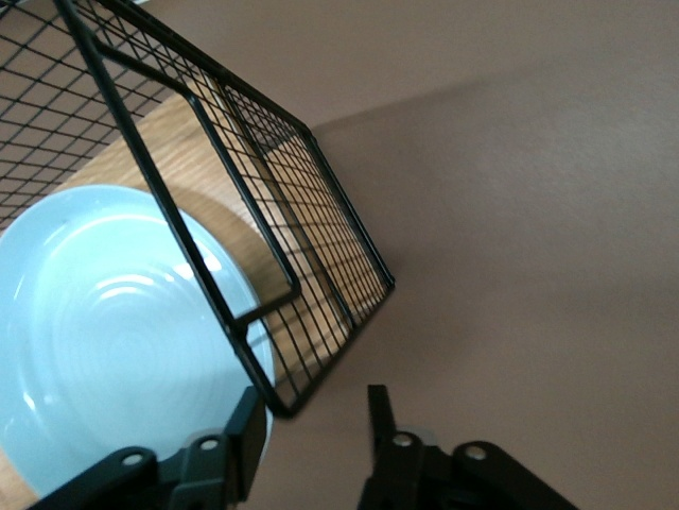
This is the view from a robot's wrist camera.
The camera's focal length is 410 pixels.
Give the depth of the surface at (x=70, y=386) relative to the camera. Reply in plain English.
25.7 centimeters, roughly.
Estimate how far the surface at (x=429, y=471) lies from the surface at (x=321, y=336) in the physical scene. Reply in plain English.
The distance is about 11.0 centimeters.
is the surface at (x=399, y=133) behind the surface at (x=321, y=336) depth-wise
yes
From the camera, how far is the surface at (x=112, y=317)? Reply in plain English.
It's roughly 24.5 centimeters from the lens.
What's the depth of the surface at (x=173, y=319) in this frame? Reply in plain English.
Maybe 23.5 centimeters.
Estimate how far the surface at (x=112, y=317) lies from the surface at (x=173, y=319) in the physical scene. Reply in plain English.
Roughly 4.2 centimeters in a straight line.
